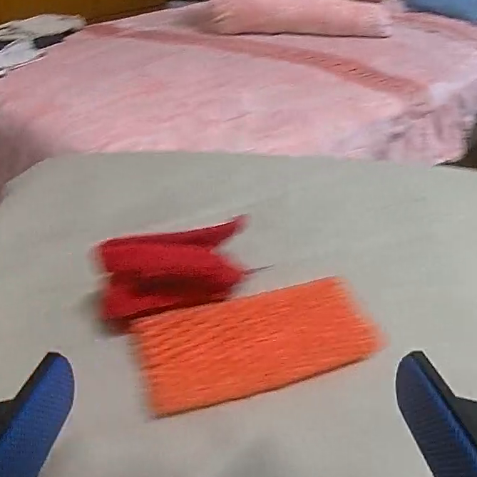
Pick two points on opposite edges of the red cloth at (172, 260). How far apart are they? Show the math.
Real size ~ 4.5 cm
Endpoints: (168, 233), (180, 307)
Apparent size = sqrt((180 - 168)**2 + (307 - 233)**2) = 75 px
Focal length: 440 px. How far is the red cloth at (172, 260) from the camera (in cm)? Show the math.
Distance from the camera = focal length * real size / apparent size = 440 * 4.5 / 75 = 26.4 cm
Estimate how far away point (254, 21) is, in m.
1.239
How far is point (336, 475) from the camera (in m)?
0.190
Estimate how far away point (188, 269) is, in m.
0.244
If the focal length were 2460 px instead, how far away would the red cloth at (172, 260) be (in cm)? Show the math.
Distance from the camera = focal length * real size / apparent size = 2460 * 4.5 / 75 = 147.6 cm
